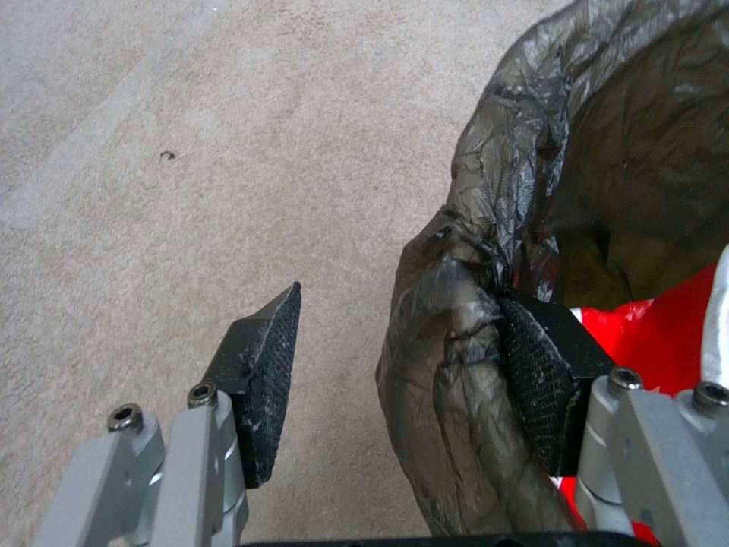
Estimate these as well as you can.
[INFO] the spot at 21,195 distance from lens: 15.0 inches
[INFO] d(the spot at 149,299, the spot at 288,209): 5.8 inches
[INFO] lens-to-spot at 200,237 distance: 14.6 inches
